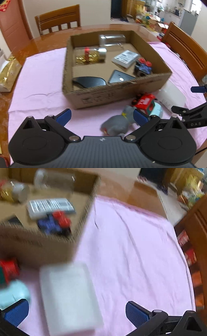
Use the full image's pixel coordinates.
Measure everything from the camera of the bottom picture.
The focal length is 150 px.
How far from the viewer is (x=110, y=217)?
13.29 inches

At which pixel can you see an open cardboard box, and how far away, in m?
(6, 245), 0.166 m

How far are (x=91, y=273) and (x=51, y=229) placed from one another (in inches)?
3.56

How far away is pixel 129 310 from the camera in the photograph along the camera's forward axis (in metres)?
0.12

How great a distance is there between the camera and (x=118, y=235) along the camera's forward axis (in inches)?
11.98

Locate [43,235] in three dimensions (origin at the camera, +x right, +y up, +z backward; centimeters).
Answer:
(-6.3, 1.9, -15.0)

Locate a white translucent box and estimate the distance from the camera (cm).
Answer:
[69,297], 15.8 cm

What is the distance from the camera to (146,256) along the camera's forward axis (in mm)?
288

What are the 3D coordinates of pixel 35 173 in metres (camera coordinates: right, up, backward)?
(-0.164, 0.208, -0.321)

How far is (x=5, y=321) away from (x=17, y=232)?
0.372ft

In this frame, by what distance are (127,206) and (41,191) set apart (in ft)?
0.74

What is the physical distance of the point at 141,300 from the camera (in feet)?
0.73

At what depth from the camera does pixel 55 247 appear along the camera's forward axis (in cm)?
16.2

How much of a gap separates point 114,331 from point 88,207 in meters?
0.18

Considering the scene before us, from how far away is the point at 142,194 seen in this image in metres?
0.50

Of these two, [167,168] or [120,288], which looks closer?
[120,288]

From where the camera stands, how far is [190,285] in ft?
0.90

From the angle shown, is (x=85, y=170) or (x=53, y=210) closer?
(x=53, y=210)

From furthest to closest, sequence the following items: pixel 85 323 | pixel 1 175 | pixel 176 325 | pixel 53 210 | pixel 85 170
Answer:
pixel 85 170
pixel 1 175
pixel 53 210
pixel 85 323
pixel 176 325
